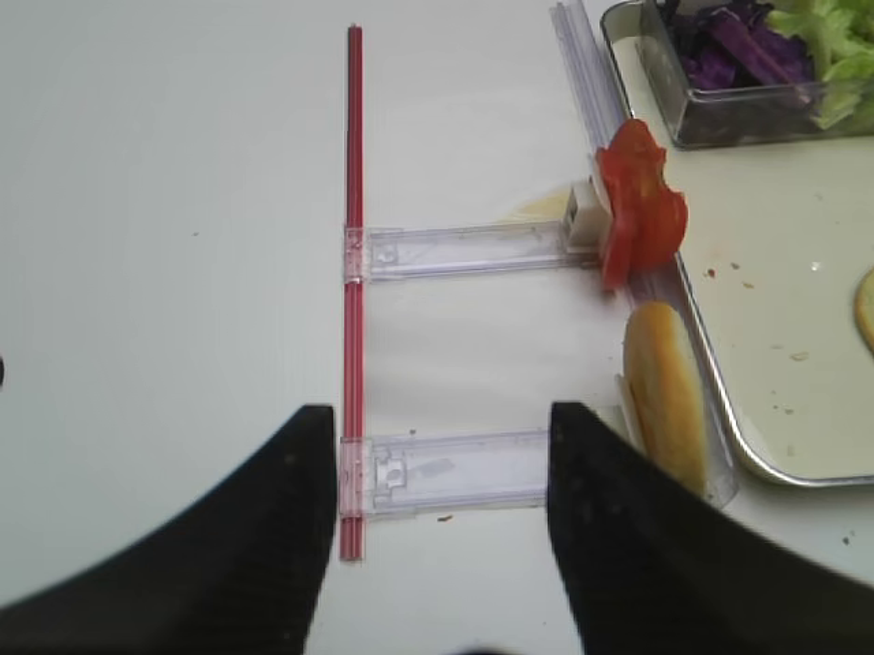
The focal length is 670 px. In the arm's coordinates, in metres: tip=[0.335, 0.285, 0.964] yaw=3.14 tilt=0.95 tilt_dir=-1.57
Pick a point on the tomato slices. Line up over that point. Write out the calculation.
Tomato slices: at (641, 217)
Going straight down, the gripper lands at: (439, 619)
Offset right in the image ≈ 0.111 m
Offset up in the image ≈ 0.189 m
Image right, in the arm's axes = (cos(yaw), sin(yaw)) = (cos(3.14), sin(3.14)) = (-1.000, 0.002)
Image up, in the arm's axes = (-sin(yaw), cos(yaw)) = (-0.002, -1.000)
Move = offset right × image right + offset up × image up = 0.111 × (-1.000, 0.002) + 0.189 × (-0.002, -1.000) = (-0.111, -0.189) m
New position = tip + move = (0.335, 0.285) + (-0.111, -0.189) = (0.224, 0.096) m
Length of the move = √((-0.111)² + (-0.189)²) = 0.219 m
Lined up to begin with (within 0.02 m)? 0.219 ≥ 0.02, so no
